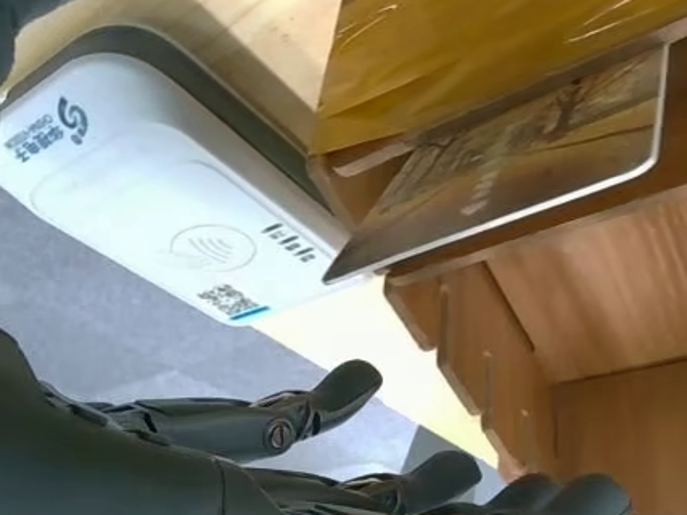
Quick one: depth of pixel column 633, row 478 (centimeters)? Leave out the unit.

20.8

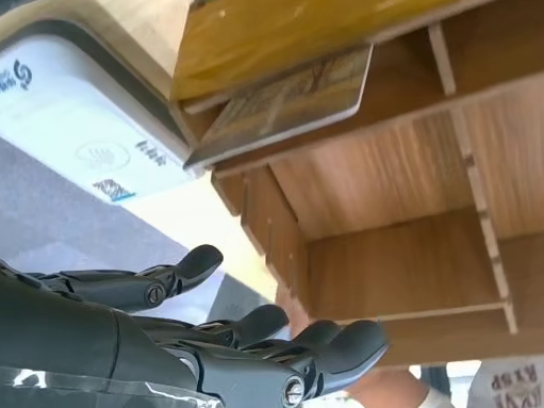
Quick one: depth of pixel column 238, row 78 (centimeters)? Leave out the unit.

17.7

